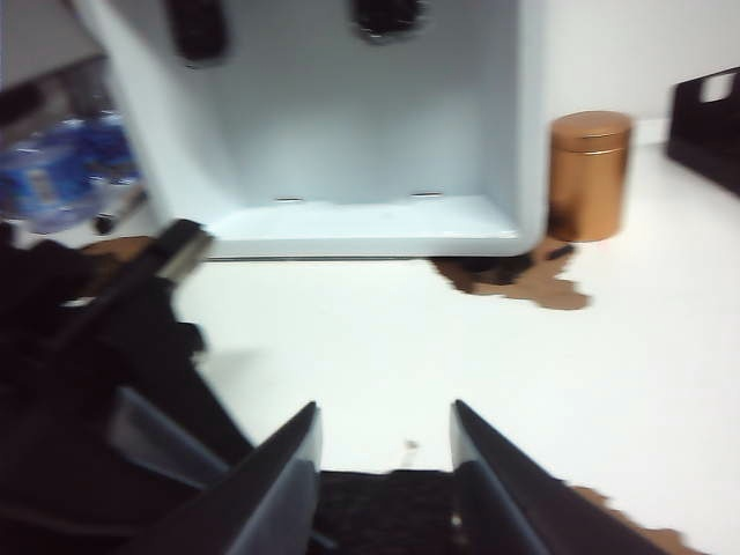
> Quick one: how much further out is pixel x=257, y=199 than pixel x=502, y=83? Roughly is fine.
12 centimeters
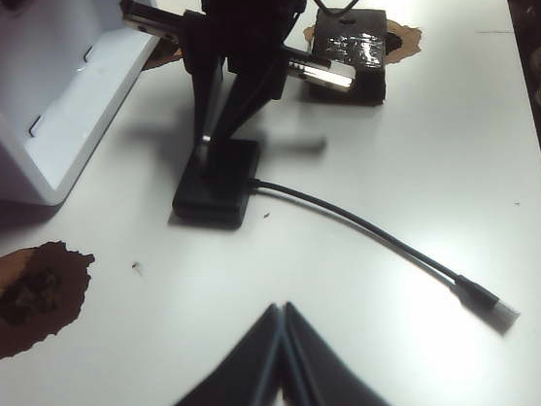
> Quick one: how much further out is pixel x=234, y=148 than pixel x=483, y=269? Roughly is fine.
6 centimeters
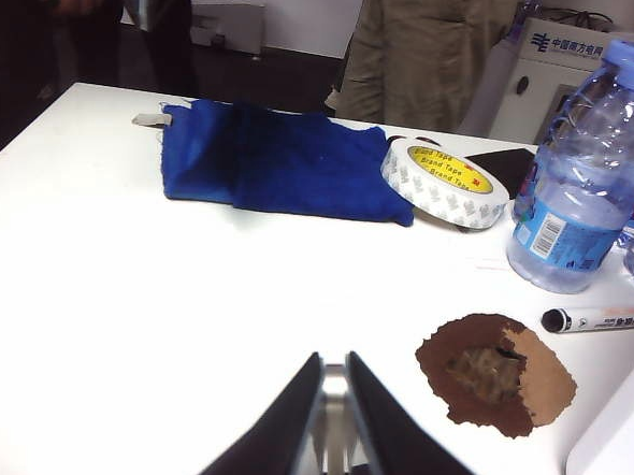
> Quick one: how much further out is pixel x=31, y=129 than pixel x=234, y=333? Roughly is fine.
17 centimeters
